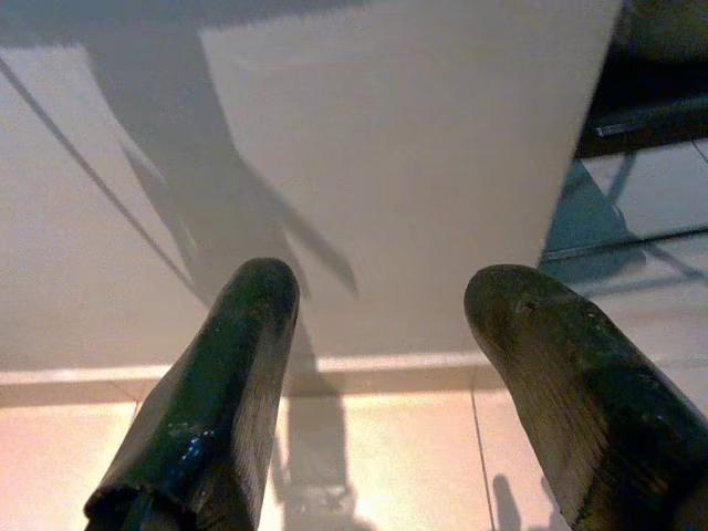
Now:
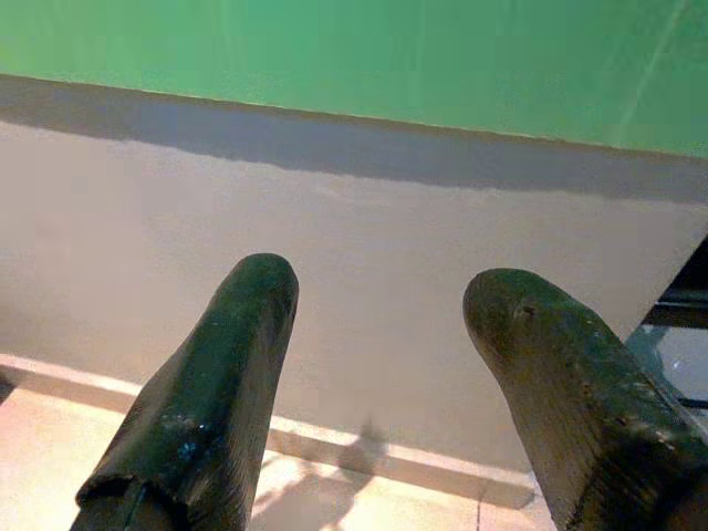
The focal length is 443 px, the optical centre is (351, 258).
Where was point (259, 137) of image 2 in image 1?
out of view
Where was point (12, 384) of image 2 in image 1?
out of view
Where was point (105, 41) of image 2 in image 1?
out of view
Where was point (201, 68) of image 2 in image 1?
out of view
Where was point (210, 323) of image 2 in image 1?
on the gripper
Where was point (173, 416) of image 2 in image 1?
on the gripper
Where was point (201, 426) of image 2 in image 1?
on the gripper
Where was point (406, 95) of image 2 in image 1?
out of view
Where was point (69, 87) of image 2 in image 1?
out of view
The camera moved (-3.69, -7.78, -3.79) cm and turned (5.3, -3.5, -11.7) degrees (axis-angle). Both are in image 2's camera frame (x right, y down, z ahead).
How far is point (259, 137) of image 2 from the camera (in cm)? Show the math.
In image 1: out of view, so can't triangulate
Depth ≈ 33.2 cm
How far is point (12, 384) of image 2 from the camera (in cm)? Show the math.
In image 1: out of view, so can't triangulate
Depth ≈ 84.7 cm
